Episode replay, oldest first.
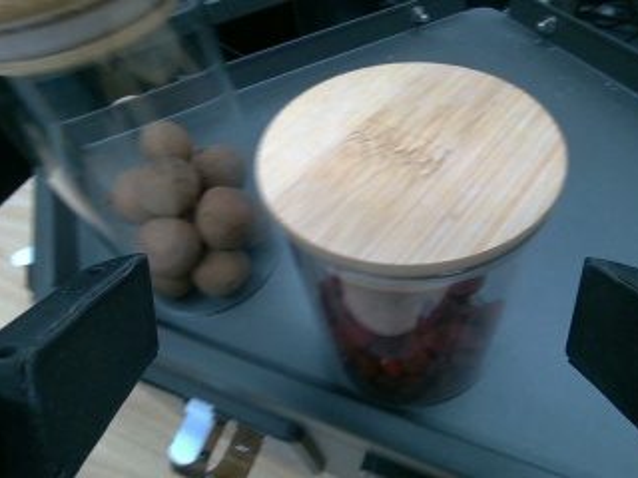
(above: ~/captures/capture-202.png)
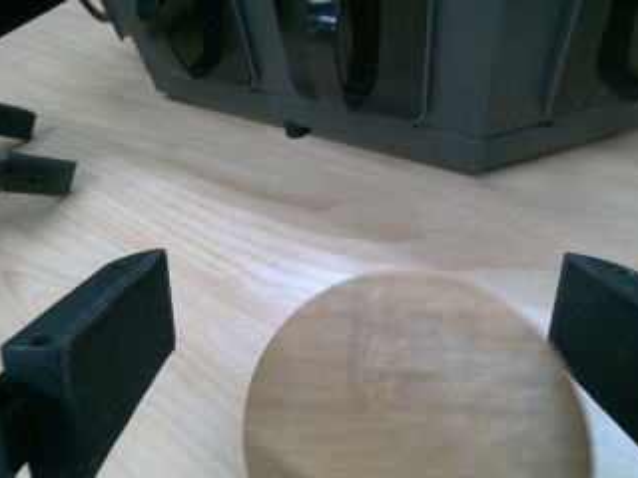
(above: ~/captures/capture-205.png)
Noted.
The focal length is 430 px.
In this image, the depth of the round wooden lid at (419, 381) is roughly 9 centimetres.
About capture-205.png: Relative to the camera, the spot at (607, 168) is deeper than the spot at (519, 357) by 14 centimetres.
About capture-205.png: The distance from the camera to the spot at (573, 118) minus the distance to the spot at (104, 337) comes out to 15 centimetres.
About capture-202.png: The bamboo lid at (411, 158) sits 9 centimetres from the camera.
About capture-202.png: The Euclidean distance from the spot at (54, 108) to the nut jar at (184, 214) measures 6 centimetres.
